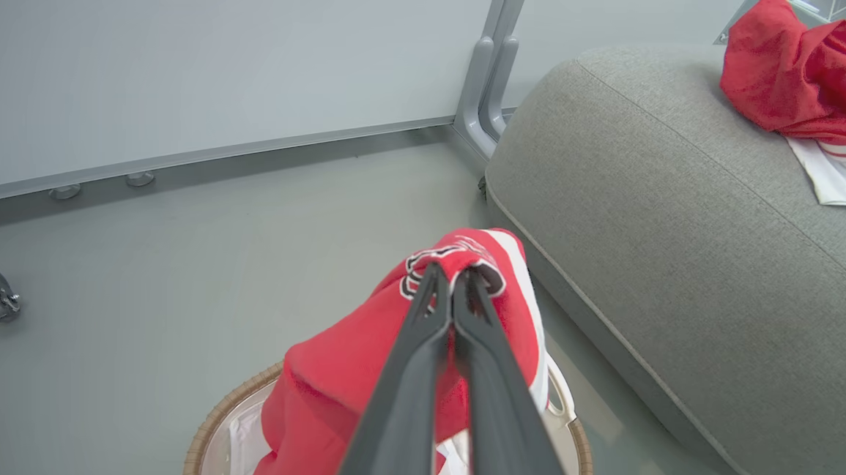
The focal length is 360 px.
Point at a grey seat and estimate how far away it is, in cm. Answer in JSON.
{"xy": [674, 241], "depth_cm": 35.9}
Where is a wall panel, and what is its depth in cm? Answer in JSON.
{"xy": [192, 66], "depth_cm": 42.5}
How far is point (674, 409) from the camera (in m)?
0.420
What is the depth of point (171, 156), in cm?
49.0
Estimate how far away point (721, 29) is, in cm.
107.7
